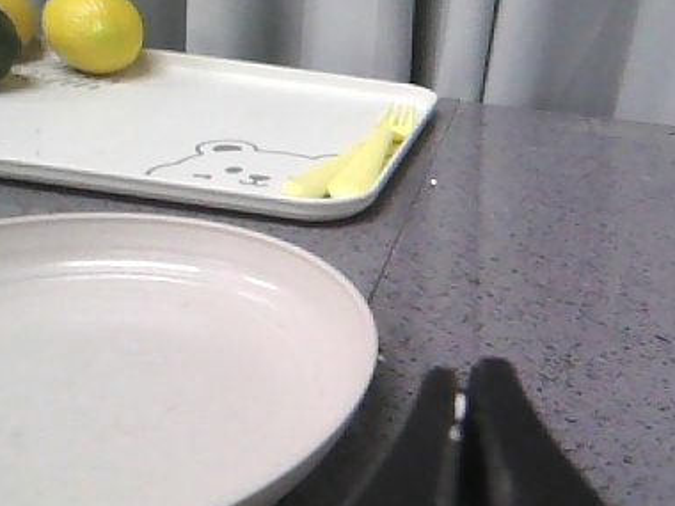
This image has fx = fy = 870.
[request] What's the sideways correction so the jaws line up with the plate at pixel (119, 380)? Use millimeters. Number only. Positive means right.
[reply] -116
[request] From this vantage point, how far off is the plate at pixel (119, 380)? Use millimeters. Number only.
[reply] 291
